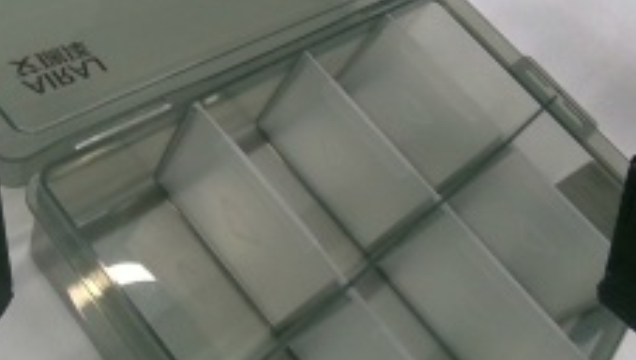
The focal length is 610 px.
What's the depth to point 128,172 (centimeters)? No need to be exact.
19 centimeters
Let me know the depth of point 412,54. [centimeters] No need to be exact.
23 centimeters
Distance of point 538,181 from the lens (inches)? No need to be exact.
9 inches
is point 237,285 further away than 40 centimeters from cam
no
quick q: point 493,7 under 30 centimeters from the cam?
no
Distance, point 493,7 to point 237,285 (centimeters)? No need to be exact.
25 centimeters
